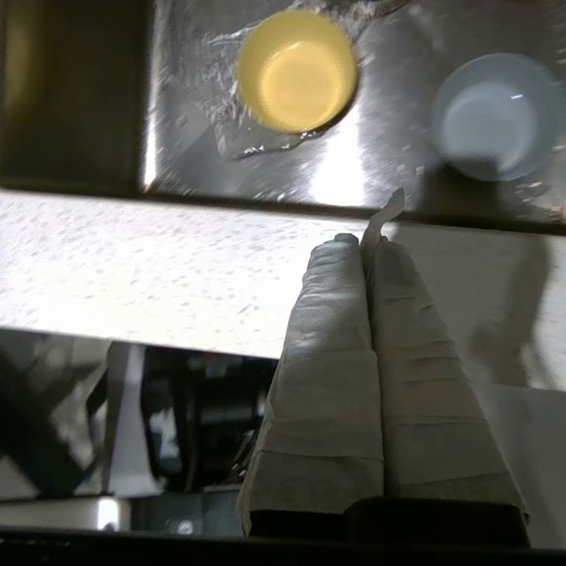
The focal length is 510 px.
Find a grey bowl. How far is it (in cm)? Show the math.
Position in the image: (500, 101)
Edges: (432, 112), (563, 122)
Size in the image = sqrt((563 - 432)**2 + (122 - 112)**2) = 131 px
Real size ~ 12.2 cm
Distance from the camera = focal length * real size / size in the image = 510 * 12.2 / 131 = 47.5 cm
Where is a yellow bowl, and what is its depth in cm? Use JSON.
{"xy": [297, 73], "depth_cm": 51.6}
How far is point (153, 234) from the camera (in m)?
0.350
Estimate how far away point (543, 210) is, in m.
0.506
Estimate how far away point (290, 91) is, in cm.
52.1
